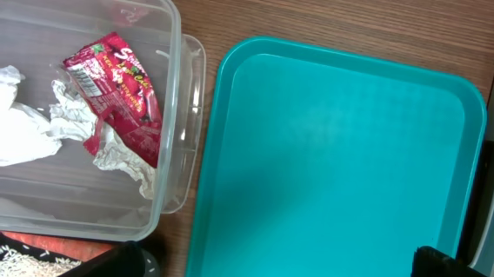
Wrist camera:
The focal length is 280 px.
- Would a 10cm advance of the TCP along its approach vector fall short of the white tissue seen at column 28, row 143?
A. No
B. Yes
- B.
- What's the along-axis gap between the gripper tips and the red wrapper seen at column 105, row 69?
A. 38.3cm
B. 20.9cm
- B.
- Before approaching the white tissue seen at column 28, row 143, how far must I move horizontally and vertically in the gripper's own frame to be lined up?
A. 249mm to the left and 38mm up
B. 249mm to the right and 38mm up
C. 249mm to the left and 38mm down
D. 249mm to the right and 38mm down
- C.
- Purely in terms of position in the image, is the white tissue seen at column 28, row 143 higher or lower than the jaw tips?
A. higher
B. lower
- A.
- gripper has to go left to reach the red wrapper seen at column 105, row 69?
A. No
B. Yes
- B.
